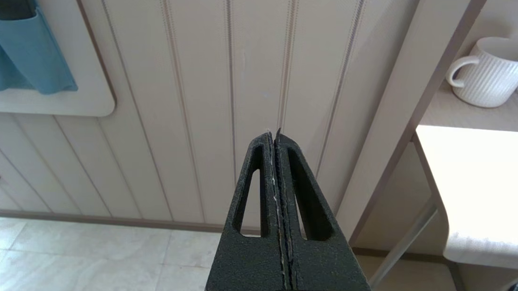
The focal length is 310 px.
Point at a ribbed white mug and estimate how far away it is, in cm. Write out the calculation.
Location: (502, 59)
Edge pixels: (465, 101), (511, 40)
Apparent size = sqrt((511 - 465)**2 + (101 - 40)**2) = 76 px
True size ~ 12.0 cm
Depth = focal length * true size / apparent size = 310 * 12.0 / 76 = 48.9 cm
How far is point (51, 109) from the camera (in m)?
0.719
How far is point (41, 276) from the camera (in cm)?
98.9
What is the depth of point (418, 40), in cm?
47.3
